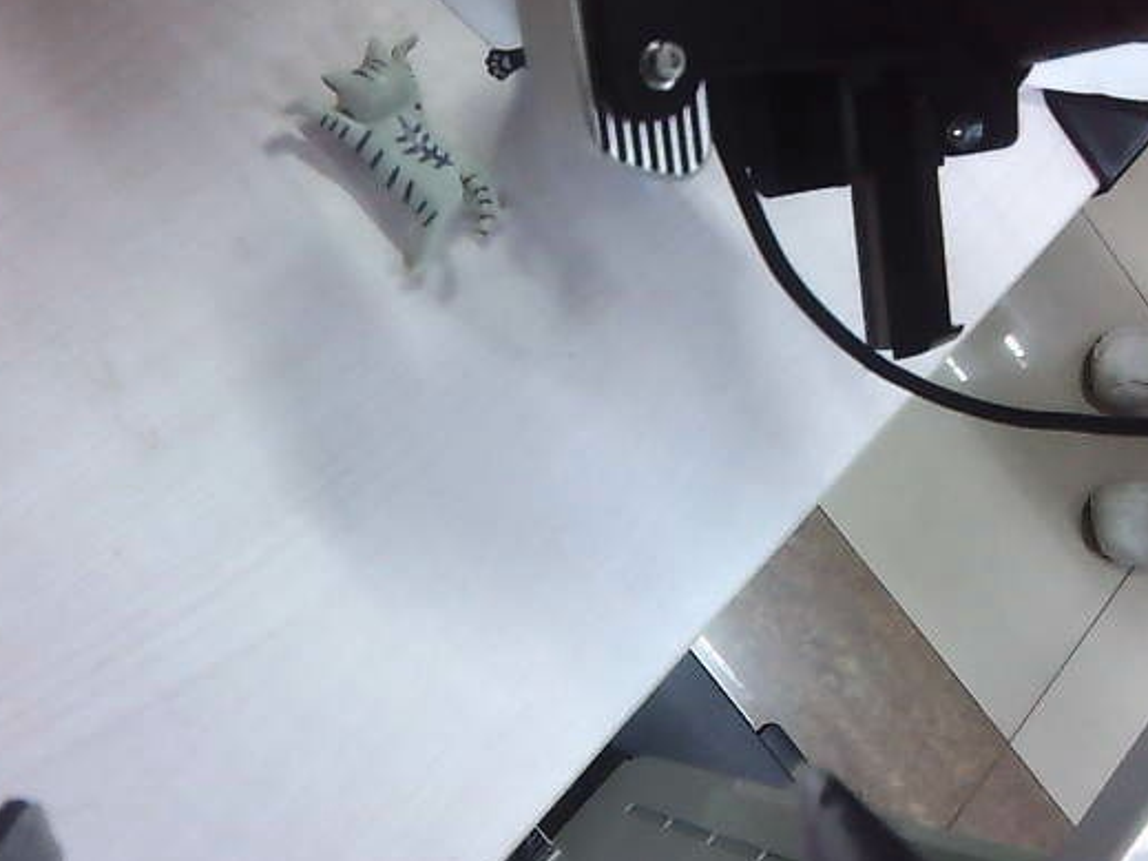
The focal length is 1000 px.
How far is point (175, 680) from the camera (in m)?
0.234
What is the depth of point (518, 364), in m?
0.272
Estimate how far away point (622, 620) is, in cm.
27.6
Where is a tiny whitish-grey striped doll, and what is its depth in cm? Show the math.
Position in the image: (377, 116)
Endpoints: (360, 65), (448, 226)
Apparent size = √((448 - 360)² + (226 - 65)²) = 183 px
Real size ≈ 4.6 cm
Distance from the camera = focal length × real size / apparent size = 1000 × 4.6 / 183 = 25.1 cm
